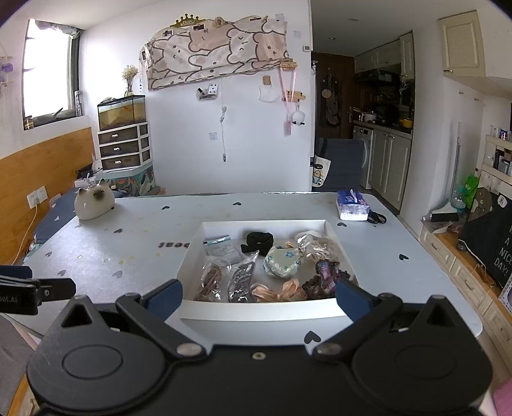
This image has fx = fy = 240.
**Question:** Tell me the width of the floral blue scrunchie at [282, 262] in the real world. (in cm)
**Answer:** 7.0cm

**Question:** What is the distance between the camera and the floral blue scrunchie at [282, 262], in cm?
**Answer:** 44.6cm

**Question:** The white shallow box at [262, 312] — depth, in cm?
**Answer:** 36.0cm

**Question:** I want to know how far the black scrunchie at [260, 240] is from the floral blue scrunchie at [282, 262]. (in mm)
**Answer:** 110mm

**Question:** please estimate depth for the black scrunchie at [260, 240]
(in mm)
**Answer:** 542mm

